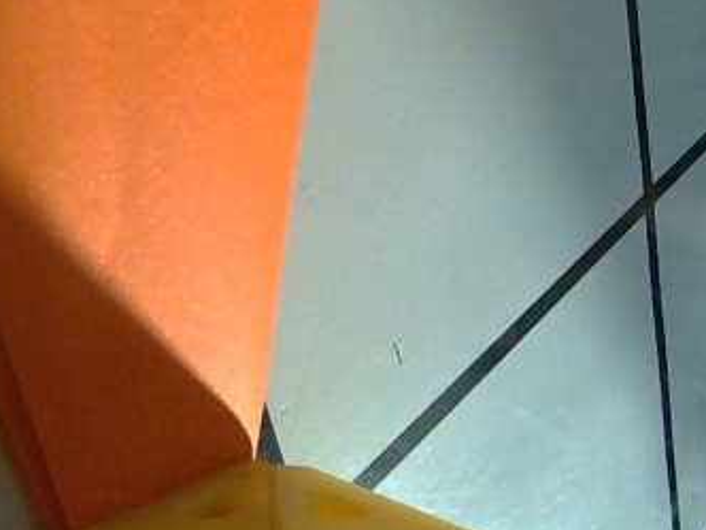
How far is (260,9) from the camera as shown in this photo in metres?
0.080

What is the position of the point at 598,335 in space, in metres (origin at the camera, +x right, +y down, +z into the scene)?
(0.044, 0.012, 0.161)

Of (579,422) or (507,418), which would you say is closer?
(507,418)

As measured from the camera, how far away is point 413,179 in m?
0.111

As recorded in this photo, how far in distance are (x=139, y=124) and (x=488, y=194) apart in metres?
0.066

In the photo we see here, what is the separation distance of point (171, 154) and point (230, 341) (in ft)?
0.071

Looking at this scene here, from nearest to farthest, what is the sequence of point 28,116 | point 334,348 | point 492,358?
1. point 28,116
2. point 334,348
3. point 492,358

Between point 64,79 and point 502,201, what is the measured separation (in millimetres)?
78

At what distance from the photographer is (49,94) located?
65 mm

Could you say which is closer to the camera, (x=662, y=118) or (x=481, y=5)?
(x=481, y=5)

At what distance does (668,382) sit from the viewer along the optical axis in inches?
7.49

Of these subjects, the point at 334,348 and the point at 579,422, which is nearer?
the point at 334,348

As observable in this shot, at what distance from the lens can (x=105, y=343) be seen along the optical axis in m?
0.074

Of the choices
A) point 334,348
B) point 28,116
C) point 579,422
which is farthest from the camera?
point 579,422

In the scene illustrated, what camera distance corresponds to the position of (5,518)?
7.4 centimetres

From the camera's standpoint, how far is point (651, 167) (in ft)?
0.545

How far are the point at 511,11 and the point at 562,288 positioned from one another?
49mm

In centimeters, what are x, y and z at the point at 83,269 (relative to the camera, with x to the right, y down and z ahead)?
(-2.3, 0.0, 7.1)

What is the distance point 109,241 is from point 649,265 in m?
0.127

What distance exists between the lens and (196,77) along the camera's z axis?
0.075 metres

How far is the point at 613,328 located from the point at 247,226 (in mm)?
101

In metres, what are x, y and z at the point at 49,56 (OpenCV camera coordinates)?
(-0.024, -0.017, 0.064)

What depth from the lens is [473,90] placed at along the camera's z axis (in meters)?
0.118
